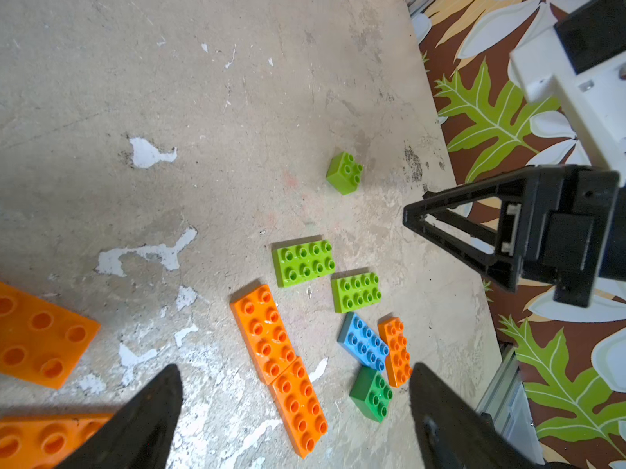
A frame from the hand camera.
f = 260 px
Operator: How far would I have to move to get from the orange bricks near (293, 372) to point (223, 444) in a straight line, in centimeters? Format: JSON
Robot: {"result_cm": 6.5}
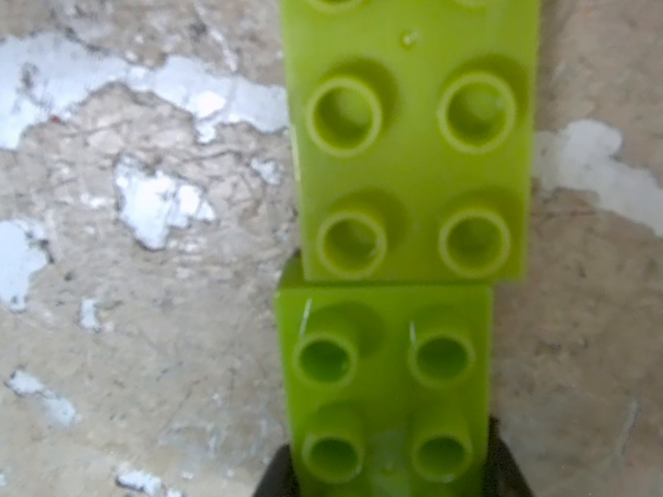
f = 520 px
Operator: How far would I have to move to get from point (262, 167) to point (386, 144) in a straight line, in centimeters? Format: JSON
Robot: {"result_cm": 2.4}
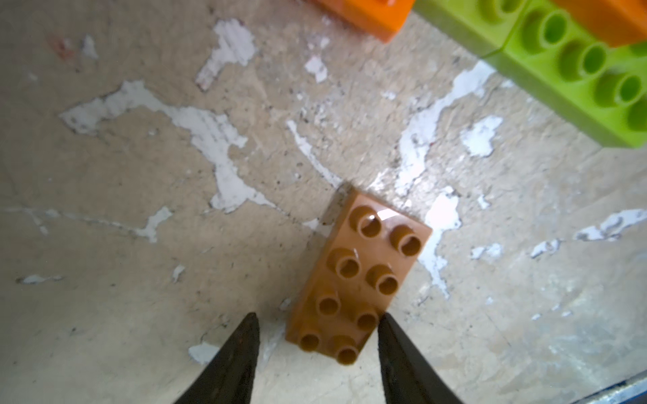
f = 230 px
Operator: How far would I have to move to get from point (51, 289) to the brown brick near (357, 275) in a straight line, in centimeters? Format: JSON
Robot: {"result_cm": 12.1}
